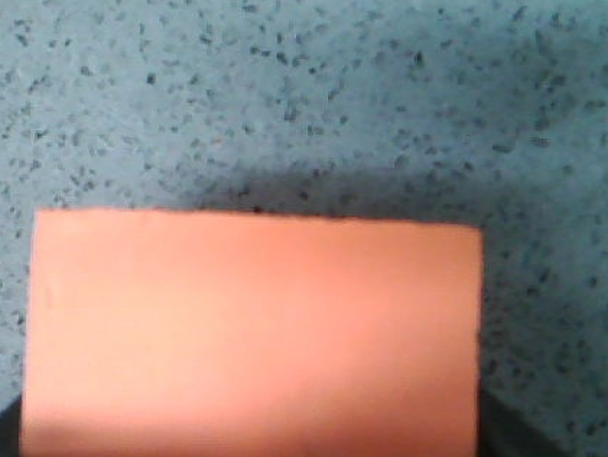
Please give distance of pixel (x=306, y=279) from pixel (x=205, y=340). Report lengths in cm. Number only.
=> 1.5
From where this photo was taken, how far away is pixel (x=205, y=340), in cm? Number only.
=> 8.9
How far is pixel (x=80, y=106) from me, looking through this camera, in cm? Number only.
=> 15.7
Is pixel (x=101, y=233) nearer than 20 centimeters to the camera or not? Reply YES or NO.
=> YES
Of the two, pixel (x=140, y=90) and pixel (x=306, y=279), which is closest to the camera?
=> pixel (x=306, y=279)
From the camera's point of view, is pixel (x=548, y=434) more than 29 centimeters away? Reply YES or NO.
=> NO
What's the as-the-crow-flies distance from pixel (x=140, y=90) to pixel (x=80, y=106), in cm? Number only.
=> 1.4
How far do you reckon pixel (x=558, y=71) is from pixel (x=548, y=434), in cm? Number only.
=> 7.7
